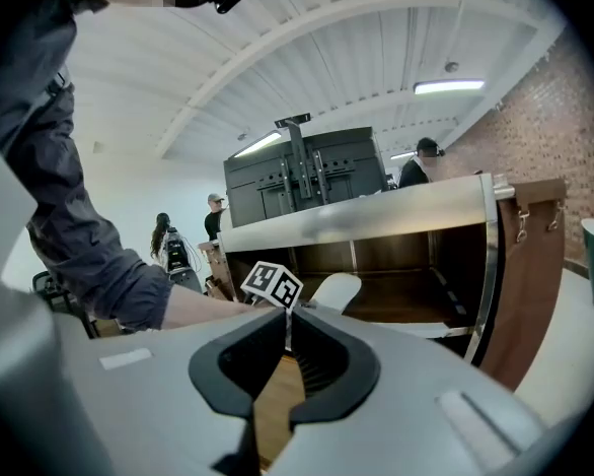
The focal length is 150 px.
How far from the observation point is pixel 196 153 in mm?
2458

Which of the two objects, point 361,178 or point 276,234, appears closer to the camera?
point 276,234

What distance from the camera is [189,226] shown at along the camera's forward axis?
7.945ft

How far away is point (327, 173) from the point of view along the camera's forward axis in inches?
36.24

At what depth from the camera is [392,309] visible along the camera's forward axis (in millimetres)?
381

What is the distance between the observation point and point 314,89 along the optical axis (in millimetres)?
1731

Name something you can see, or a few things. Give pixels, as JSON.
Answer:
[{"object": "slipper", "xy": [335, 290]}]

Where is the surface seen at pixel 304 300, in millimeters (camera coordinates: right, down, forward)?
(30, 237, 558)

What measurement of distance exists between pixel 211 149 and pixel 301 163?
2.695 meters

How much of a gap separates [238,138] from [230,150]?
0.971 m

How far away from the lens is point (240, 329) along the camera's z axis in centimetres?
7.5

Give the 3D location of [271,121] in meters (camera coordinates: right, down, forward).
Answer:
(-0.443, -2.076, 2.284)

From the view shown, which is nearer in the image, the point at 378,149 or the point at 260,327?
the point at 260,327

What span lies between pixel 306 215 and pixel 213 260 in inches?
20.44

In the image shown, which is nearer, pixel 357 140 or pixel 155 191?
pixel 357 140

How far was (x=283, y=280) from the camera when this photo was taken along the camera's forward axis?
24.6 cm

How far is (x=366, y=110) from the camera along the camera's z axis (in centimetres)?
216.7

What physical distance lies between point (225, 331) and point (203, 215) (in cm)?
319.6
